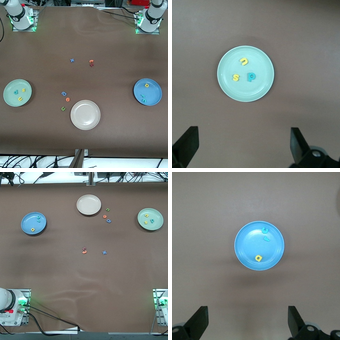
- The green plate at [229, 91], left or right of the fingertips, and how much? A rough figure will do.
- Something like 8 centimeters to the left.
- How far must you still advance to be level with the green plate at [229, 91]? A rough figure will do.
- 41 centimeters more.
